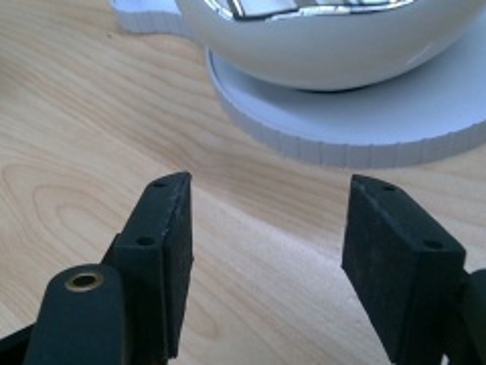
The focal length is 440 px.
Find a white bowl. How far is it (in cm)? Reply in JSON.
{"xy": [341, 43], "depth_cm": 14.4}
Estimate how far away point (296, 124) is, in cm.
19.1
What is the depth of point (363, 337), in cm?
14.9
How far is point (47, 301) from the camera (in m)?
0.066
